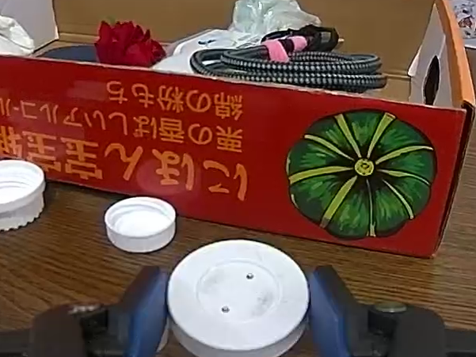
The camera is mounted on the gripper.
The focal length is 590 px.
If this photo were mirrored left to right, would the red flower near (x=124, y=43) end up on the right half? Format: JSON
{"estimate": "yes"}
Which of the image's two halves, left or right, should you print if you want the red flower near (x=124, y=43) out of the print? Format: JSON
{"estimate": "right"}
Sharing only one half of the picture, left or right, which half would mostly leave out the white cap near (x=142, y=222)? Format: JSON
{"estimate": "right"}
